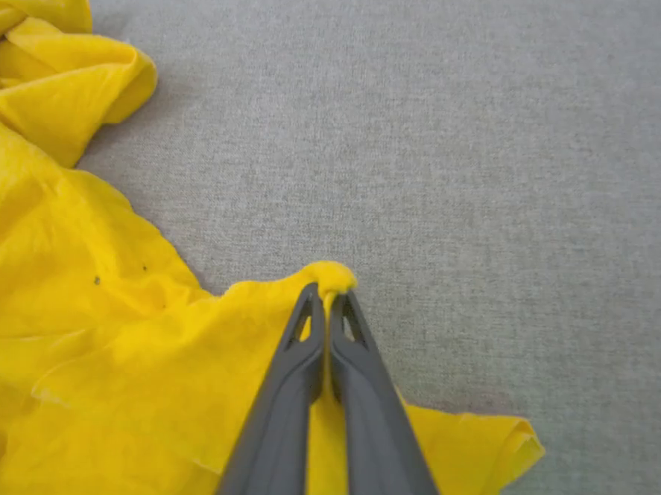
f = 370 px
### In this picture, how far from the camera is the surface at [113, 10]?
A: 440 millimeters
B: 856 millimeters
C: 1665 millimeters
D: 226 millimeters
D

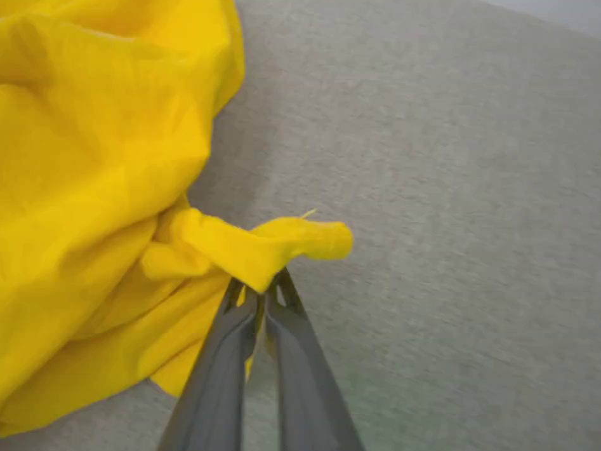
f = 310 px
### In this picture, how far from the camera is the surface at [397, 257]?
A: 146 millimeters
B: 320 millimeters
A

